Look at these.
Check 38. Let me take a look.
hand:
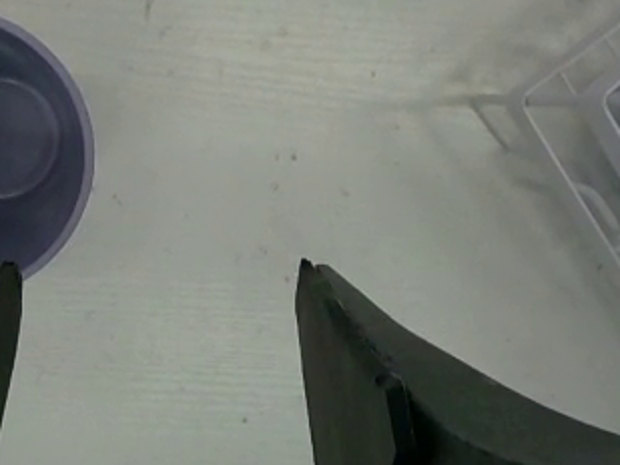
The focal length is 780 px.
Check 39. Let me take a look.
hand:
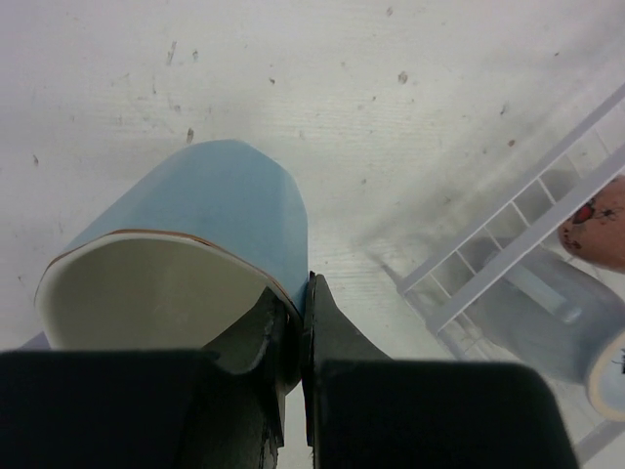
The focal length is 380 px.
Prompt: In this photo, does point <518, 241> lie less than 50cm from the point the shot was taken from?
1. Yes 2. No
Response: 1.

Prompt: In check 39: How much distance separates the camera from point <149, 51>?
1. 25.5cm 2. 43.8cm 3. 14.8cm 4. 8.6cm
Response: 1.

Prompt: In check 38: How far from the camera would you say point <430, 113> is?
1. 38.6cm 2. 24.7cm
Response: 1.

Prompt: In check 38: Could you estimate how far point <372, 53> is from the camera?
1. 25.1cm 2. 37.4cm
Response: 2.

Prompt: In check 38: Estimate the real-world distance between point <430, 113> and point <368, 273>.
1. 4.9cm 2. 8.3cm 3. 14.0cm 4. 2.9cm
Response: 2.

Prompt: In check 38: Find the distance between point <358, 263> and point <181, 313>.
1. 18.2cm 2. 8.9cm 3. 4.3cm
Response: 2.

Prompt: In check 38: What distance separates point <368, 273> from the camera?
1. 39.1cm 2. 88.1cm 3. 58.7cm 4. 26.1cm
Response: 1.

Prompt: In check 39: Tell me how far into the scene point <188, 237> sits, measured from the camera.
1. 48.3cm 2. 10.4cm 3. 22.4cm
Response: 2.

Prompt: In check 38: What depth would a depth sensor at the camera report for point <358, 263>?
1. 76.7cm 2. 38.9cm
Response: 2.

